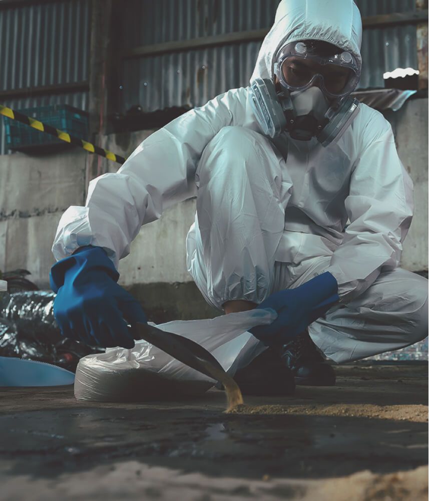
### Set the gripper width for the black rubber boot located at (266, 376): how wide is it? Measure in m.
0.117

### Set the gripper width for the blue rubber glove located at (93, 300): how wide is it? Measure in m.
0.126

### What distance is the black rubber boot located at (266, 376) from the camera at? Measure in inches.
71.1

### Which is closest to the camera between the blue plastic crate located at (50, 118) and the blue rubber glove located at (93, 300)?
blue rubber glove

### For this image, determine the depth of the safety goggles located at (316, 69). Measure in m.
1.972

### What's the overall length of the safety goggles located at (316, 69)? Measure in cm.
18.0

